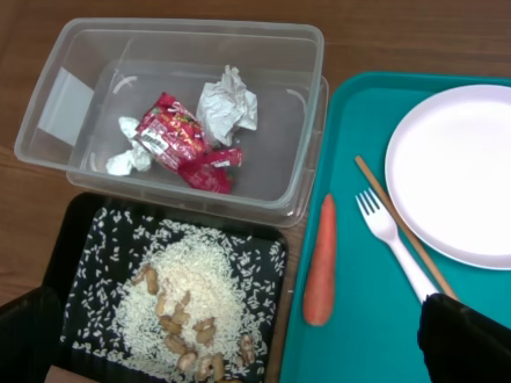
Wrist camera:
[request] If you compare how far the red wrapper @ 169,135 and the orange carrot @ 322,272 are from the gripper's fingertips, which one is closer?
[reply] orange carrot
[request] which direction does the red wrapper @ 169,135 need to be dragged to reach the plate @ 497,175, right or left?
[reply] right
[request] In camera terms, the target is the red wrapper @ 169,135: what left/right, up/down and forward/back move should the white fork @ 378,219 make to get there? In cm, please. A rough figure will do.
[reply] 22 left, then 9 up, then 4 forward
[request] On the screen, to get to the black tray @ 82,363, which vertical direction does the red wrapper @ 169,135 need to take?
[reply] down
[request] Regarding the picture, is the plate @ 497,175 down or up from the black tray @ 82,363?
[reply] up
